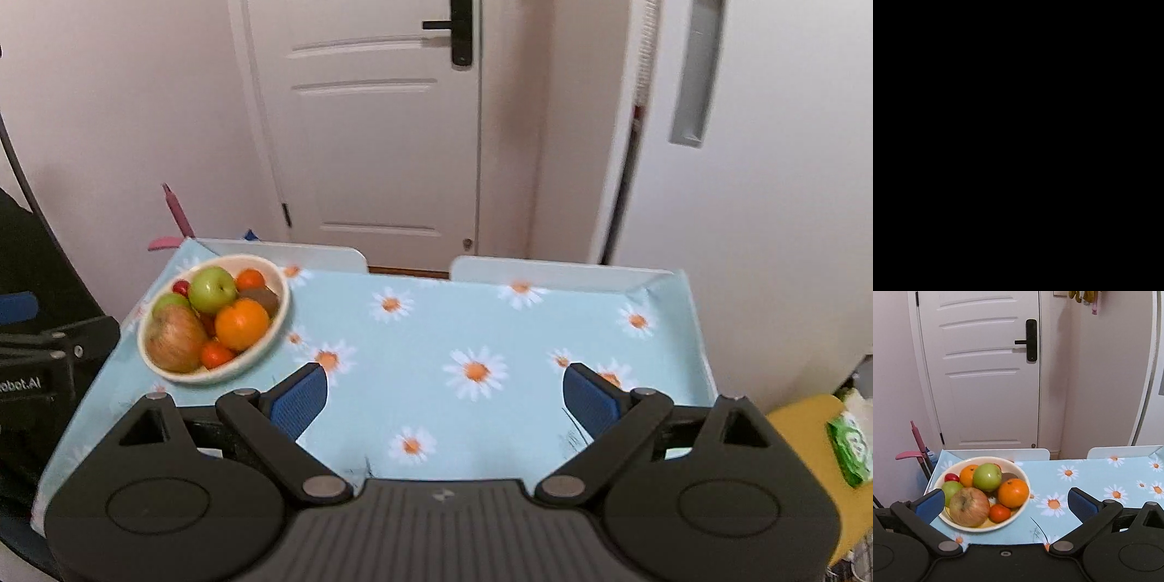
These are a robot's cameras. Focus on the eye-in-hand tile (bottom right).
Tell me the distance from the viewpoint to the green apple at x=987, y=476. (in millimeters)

349 millimetres

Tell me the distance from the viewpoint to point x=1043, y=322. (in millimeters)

1062 millimetres

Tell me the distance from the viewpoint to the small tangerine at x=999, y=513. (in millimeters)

330 millimetres

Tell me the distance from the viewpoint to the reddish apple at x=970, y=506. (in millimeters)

301 millimetres

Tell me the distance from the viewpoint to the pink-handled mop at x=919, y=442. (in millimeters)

575 millimetres

